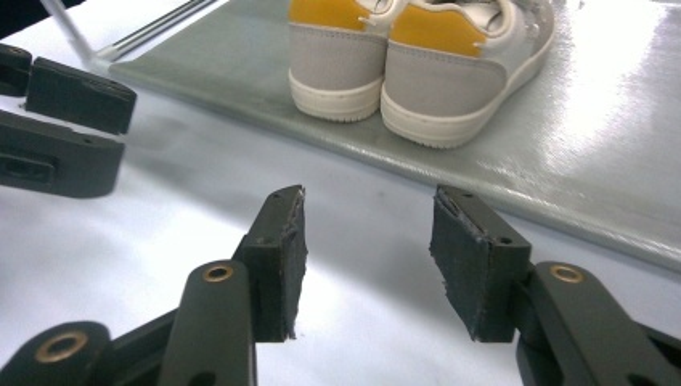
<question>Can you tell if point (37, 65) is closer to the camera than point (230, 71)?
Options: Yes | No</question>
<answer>Yes</answer>
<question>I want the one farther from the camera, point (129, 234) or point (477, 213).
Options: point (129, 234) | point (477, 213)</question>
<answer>point (129, 234)</answer>
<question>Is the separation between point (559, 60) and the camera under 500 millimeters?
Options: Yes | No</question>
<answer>Yes</answer>
